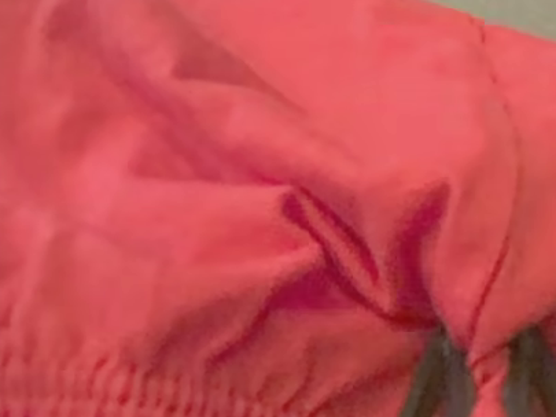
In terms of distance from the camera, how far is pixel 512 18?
25.2 cm

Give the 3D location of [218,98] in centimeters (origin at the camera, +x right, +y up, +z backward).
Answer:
(-0.8, 1.7, -11.6)

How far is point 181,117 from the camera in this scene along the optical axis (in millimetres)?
118

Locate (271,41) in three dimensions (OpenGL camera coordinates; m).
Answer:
(0.000, 0.032, -0.141)

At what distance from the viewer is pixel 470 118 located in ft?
0.345

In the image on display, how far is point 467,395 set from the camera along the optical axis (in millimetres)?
80

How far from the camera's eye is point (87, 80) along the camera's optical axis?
12.6 cm

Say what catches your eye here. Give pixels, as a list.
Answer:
- cloth (126,173)

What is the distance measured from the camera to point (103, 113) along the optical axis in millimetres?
123

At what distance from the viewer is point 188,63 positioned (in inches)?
4.84

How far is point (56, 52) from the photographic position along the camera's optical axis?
0.423ft
